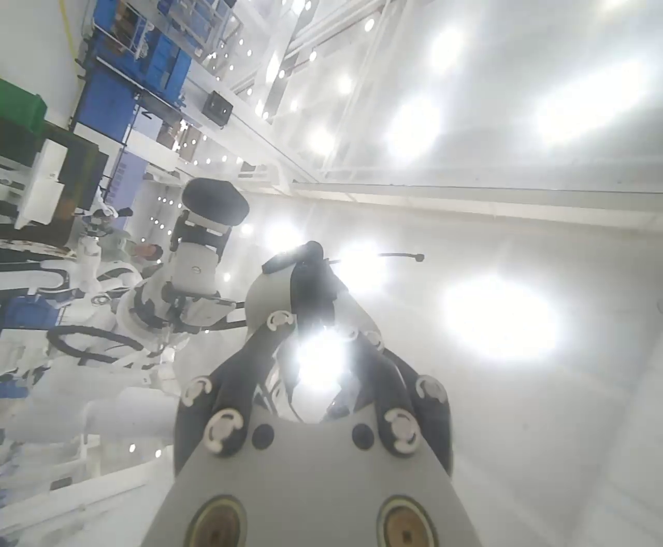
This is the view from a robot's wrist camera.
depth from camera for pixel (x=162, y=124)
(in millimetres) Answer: 5461 mm.
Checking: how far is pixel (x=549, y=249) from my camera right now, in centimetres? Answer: 285.8 cm.
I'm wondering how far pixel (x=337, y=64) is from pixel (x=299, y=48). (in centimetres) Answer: 147.2 cm.
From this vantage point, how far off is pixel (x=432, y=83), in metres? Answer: 3.496 m.
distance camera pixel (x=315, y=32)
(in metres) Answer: 5.227 m.
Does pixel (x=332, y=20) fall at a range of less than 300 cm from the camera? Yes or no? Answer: No.
